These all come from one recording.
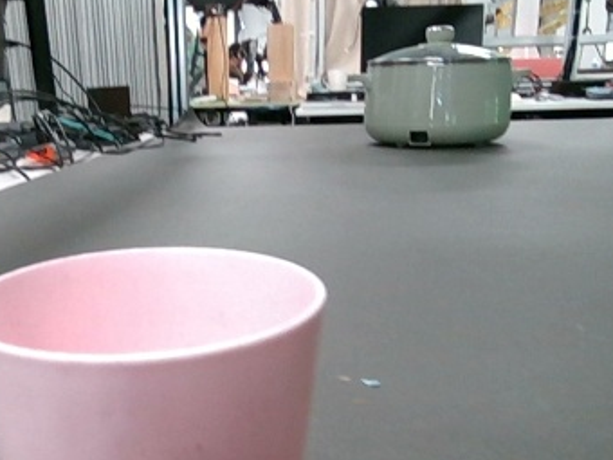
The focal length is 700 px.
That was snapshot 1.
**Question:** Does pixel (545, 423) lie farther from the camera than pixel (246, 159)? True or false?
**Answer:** false

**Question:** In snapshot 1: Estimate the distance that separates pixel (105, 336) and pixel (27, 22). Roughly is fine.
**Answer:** about 1407 millimetres

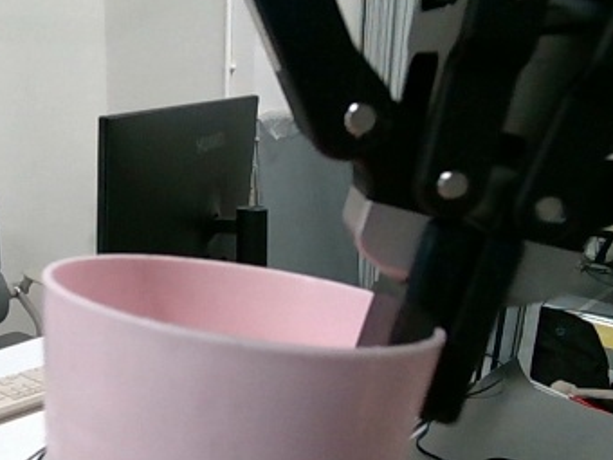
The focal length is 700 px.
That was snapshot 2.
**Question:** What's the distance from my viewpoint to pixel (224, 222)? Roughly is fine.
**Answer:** about 947 millimetres

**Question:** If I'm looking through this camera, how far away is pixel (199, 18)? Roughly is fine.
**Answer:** about 2310 millimetres

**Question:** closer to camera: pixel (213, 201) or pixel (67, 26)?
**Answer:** pixel (213, 201)

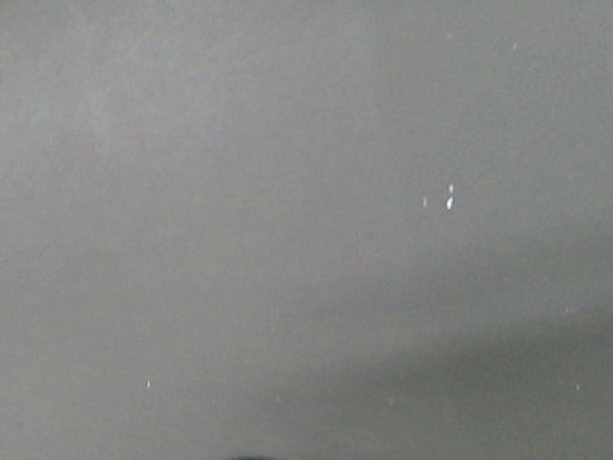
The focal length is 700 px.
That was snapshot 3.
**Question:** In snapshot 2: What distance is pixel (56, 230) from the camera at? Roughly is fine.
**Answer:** about 2532 millimetres

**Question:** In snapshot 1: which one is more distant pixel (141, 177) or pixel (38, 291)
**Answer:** pixel (141, 177)

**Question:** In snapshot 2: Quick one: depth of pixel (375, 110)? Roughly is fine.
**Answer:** about 125 millimetres

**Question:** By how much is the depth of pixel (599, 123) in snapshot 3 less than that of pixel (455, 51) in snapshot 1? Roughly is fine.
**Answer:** 651 millimetres

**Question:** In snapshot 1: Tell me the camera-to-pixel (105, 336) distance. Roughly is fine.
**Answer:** about 170 millimetres

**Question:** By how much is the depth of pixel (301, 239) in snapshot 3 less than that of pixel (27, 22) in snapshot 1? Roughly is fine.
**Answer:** 840 millimetres

